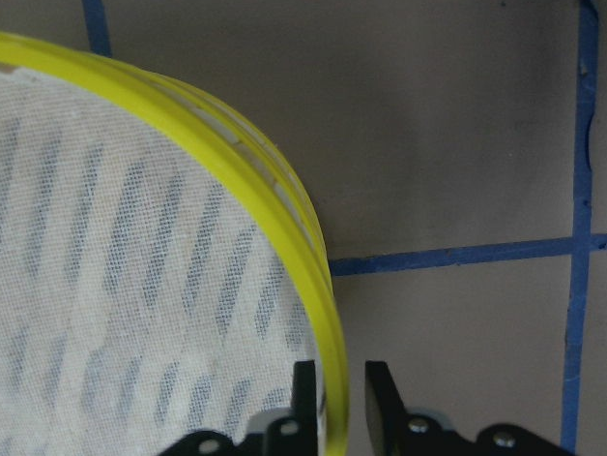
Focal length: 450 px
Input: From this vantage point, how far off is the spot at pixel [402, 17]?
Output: 21.8 centimeters from the camera.
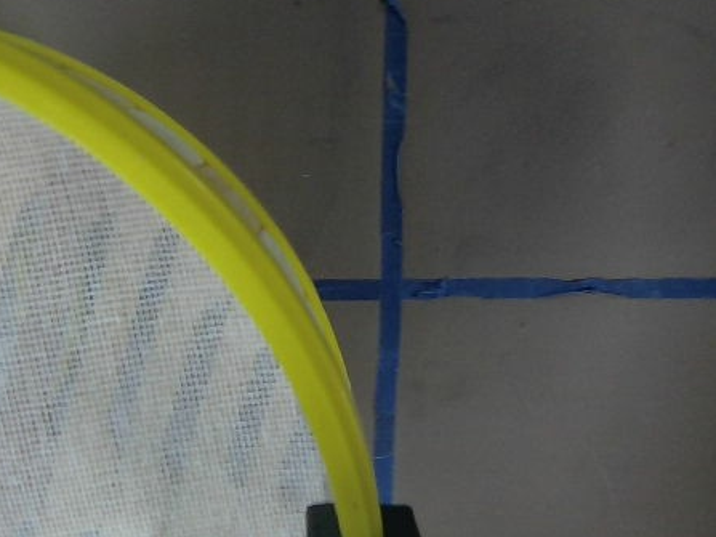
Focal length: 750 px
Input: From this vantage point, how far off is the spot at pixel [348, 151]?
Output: 33.6 centimeters from the camera.
